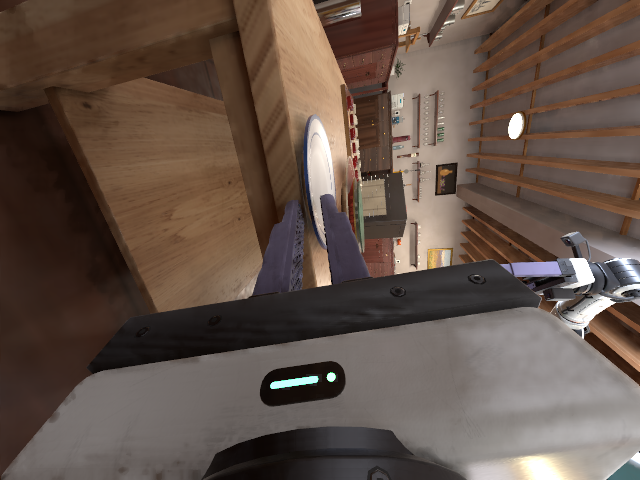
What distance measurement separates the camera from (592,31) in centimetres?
204.3

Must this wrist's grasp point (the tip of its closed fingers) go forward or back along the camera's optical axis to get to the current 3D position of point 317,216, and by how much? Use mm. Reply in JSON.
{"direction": "forward", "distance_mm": 31}

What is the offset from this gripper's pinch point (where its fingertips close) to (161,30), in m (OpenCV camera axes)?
(-0.135, -0.162, 0.004)

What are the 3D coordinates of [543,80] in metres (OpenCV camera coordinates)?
(2.423, -1.729, 2.530)

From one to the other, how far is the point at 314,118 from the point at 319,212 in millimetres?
92

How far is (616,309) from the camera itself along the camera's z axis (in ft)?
6.240

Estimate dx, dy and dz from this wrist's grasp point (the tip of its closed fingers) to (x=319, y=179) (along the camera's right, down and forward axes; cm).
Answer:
(0.7, -4.1, 5.4)

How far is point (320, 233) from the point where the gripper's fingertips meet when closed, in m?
0.031

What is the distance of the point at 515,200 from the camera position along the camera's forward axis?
10.981 ft

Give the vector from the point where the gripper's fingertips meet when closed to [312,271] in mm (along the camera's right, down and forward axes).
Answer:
(-1, 60, 43)

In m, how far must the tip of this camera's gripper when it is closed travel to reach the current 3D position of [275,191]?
0.045

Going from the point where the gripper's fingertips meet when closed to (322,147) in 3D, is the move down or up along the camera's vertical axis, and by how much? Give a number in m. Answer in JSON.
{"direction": "up", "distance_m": 0.083}

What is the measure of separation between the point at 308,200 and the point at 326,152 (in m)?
0.122

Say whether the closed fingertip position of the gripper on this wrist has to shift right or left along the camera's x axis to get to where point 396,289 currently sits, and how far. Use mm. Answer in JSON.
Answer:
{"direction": "right", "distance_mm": 31}

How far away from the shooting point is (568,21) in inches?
96.99

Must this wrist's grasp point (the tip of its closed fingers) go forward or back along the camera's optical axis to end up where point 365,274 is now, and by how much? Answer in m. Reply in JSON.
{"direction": "back", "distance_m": 0.108}

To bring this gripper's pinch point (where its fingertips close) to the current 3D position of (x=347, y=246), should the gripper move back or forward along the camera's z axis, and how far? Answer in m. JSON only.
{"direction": "back", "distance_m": 0.087}

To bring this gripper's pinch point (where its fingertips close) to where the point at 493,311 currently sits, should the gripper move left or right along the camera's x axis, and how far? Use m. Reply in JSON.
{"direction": "right", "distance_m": 0.053}

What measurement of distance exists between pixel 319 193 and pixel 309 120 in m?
0.074

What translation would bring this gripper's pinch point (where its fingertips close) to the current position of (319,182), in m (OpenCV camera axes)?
(0.007, -0.037, 0.053)
